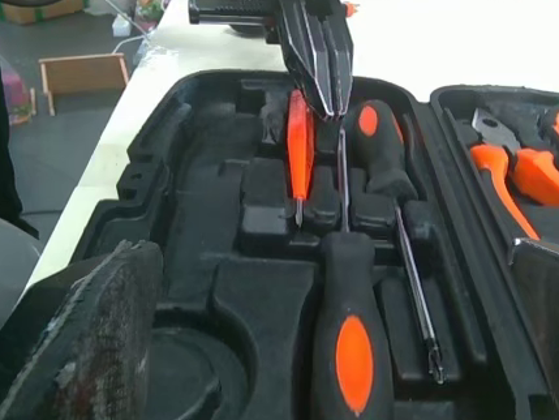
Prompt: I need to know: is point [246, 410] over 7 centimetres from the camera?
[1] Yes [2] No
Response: 1

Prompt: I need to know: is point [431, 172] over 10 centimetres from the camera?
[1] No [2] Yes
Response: 2

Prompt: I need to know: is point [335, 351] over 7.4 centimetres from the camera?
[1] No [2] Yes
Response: 2

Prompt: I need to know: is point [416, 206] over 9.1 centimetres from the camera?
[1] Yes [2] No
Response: 1

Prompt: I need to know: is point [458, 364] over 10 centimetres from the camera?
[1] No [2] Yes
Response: 2

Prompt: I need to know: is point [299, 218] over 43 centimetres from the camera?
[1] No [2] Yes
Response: 1

